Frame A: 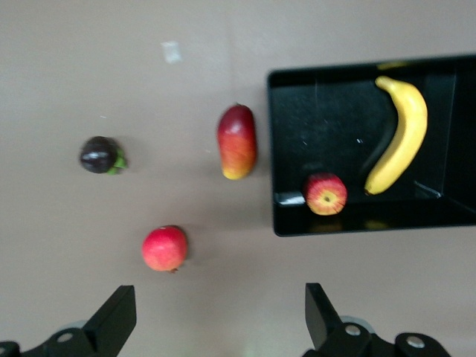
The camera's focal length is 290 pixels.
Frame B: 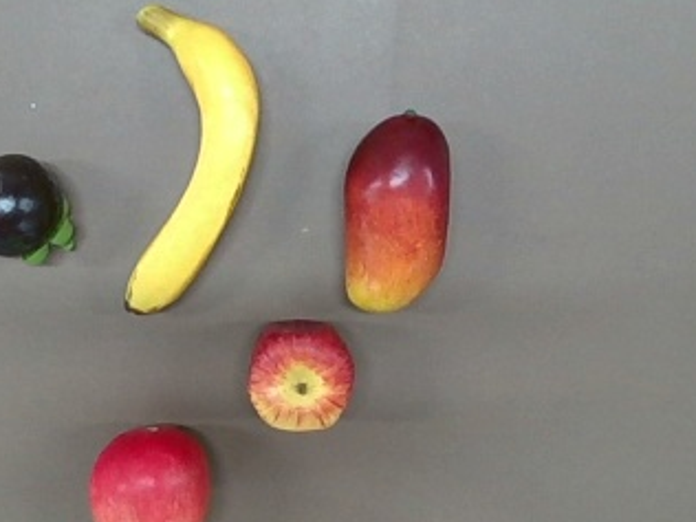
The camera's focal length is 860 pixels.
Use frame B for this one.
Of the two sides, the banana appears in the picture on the left.
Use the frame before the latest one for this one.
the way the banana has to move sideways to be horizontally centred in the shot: left.
